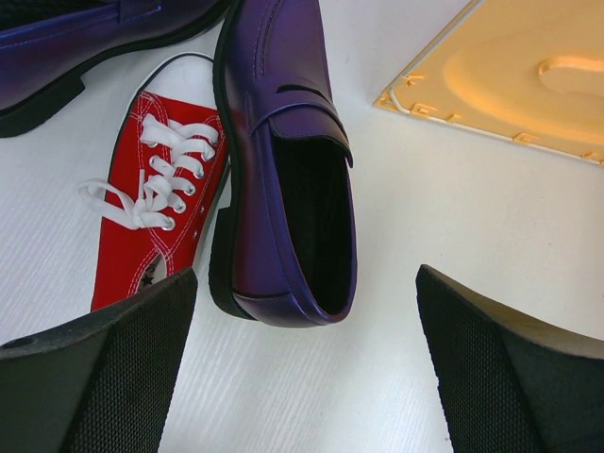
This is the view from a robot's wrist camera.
camera range to point [578, 305] - 16.2 inches
camera-to-point [226, 309] distance - 11.3 inches
point [226, 309] to point [440, 149] straight line - 10.6 inches
range to point [302, 286] - 8.7 inches
camera-to-point [24, 179] distance - 11.5 inches
